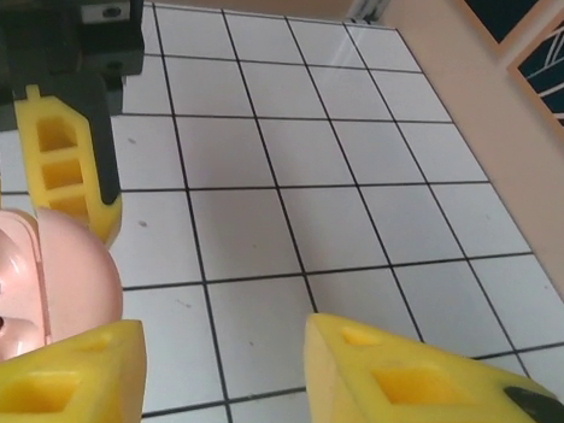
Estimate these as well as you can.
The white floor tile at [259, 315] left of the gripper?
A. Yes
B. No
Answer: B. No
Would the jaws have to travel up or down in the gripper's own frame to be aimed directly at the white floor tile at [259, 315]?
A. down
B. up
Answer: A. down
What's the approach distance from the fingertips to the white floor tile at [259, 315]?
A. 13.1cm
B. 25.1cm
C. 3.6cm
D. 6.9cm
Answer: B. 25.1cm
